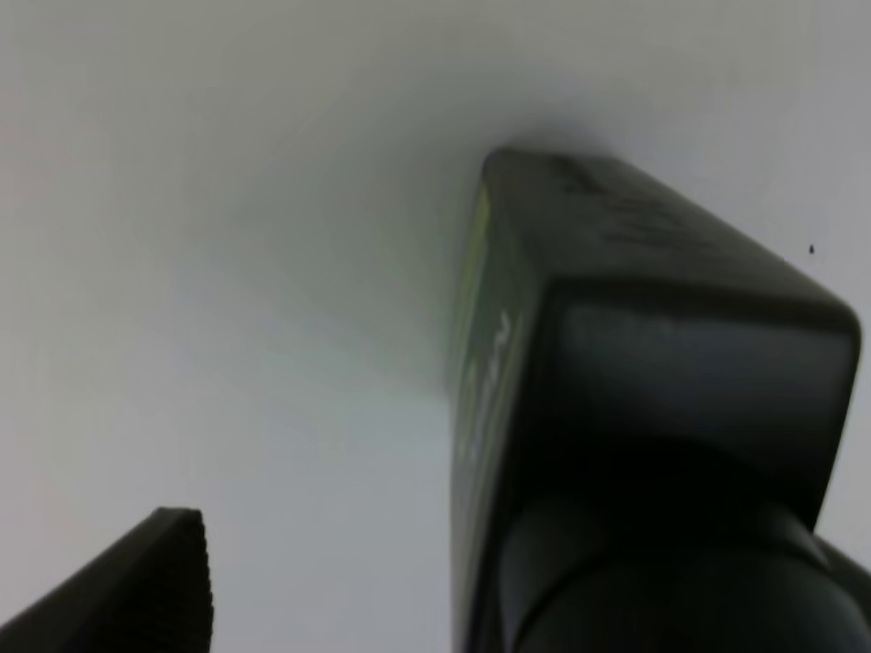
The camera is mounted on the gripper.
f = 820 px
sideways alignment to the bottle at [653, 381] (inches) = right by 0.7
